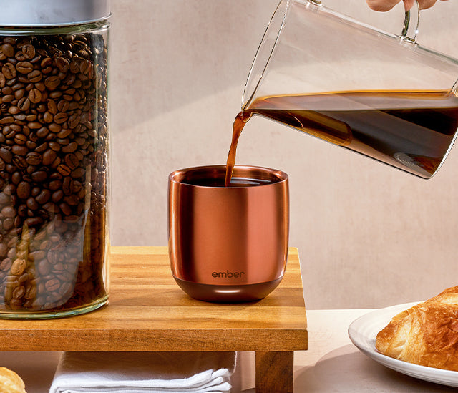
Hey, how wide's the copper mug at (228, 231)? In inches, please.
It's about 2.8 inches across.
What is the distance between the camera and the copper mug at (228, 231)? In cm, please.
69.3 centimetres.
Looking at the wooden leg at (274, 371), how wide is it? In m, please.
0.024 metres or so.
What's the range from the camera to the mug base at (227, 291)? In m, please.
It's 0.704 metres away.
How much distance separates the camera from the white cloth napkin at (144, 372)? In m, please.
Around 0.683 metres.
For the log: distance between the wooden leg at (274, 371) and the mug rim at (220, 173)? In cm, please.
Straight line: 13.8 centimetres.
